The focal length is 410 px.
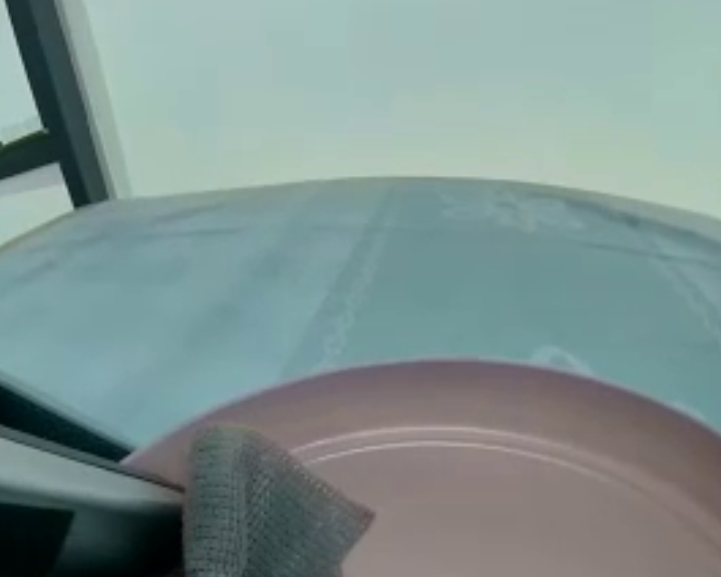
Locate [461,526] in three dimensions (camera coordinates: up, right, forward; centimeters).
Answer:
(-7.4, 3.7, 12.4)

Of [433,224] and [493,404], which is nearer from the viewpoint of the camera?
[493,404]

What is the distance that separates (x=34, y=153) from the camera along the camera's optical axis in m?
1.019

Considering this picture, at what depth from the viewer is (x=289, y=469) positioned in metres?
0.111

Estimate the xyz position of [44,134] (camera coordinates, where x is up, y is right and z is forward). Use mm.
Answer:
(515, -874, 985)

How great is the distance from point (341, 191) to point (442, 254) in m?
0.257

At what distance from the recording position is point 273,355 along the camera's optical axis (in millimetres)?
220

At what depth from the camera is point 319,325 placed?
0.250 meters

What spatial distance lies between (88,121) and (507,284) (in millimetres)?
1166

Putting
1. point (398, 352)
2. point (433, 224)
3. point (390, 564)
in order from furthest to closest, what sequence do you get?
point (433, 224) > point (398, 352) > point (390, 564)

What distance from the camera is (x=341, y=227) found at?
42.9 cm

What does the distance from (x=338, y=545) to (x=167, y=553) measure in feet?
0.178

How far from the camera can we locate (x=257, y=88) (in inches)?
36.83

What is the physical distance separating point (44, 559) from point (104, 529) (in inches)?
0.60

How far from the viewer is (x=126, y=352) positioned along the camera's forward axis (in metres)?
0.221

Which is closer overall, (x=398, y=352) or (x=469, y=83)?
(x=398, y=352)

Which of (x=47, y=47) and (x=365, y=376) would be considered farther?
(x=47, y=47)

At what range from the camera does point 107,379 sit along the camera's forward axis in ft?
0.645

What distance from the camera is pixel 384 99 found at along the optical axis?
0.913m

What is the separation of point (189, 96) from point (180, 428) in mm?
1054

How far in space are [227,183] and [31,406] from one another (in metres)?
1.031

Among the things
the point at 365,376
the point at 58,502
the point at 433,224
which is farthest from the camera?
the point at 433,224

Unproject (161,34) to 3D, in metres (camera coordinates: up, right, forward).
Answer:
(0.649, -0.428, 0.893)
